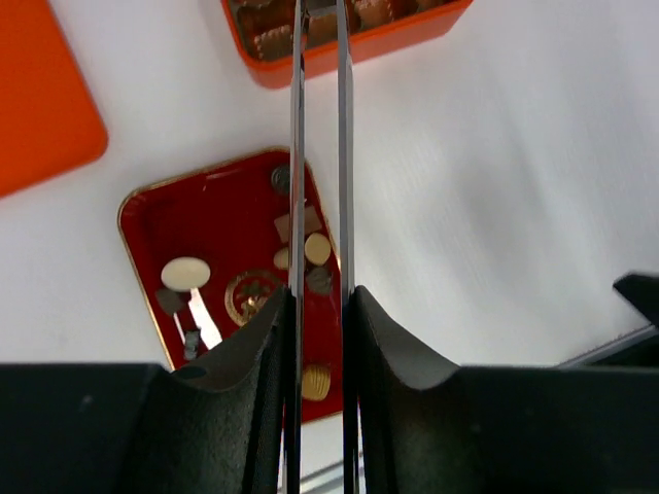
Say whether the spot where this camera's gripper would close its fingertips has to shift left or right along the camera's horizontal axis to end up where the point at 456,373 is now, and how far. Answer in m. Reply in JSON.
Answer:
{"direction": "right", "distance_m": 0.017}

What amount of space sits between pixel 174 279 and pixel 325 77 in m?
0.212

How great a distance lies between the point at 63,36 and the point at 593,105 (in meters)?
0.454

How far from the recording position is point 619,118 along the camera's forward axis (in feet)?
1.165

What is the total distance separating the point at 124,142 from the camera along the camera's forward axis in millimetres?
341

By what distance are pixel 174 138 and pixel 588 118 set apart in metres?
0.362

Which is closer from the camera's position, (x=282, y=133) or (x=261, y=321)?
(x=261, y=321)

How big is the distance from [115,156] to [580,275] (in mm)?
429

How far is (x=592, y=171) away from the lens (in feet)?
1.182

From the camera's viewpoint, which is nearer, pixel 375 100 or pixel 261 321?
pixel 261 321

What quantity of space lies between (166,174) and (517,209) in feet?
1.020

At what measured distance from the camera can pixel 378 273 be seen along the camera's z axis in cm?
36.4

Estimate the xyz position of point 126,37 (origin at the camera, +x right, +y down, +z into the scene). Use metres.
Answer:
(-0.169, -0.175, 0.330)

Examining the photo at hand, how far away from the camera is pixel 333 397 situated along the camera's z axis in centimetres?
36.9

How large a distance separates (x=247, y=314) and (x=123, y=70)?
231 millimetres

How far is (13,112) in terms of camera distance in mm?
331

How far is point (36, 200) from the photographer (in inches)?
13.53

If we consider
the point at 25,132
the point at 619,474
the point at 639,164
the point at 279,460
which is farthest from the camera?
the point at 639,164

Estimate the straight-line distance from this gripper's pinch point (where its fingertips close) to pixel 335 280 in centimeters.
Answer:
20.6

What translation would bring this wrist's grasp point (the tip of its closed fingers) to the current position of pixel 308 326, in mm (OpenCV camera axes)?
(-17, 52, 216)

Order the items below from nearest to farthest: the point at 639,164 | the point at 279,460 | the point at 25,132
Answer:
the point at 279,460 < the point at 25,132 < the point at 639,164

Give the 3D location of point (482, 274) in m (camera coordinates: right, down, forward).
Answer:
(0.139, 0.023, 0.368)

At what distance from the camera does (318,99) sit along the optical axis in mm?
343

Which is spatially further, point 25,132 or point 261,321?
point 25,132

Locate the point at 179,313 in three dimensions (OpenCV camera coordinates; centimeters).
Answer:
(-13.4, 5.7, 35.8)

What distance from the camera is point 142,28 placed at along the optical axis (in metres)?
0.330

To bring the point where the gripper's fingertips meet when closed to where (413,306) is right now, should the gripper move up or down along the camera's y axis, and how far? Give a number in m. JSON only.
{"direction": "down", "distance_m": 0.034}
